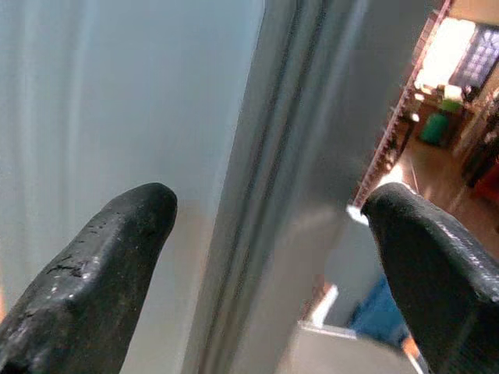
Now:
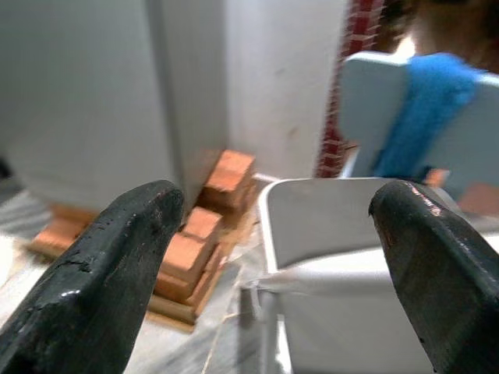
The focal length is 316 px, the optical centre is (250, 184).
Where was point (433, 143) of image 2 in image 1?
hidden
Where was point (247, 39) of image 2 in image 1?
hidden
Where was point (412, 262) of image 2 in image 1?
on the gripper
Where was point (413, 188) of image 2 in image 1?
on the gripper
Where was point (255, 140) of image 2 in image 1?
hidden
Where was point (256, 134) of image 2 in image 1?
hidden
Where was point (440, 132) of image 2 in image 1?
hidden
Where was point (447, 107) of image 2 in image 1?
hidden
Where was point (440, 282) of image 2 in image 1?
on the gripper
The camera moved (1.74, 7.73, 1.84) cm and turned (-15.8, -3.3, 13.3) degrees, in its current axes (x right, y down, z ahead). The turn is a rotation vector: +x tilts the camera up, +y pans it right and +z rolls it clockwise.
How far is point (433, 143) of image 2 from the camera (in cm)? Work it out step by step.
In image 1: hidden, so can't triangulate
Depth by eye ≈ 53.8 cm
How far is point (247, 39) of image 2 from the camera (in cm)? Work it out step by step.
In image 1: hidden, so can't triangulate
Depth by eye ≈ 84.4 cm
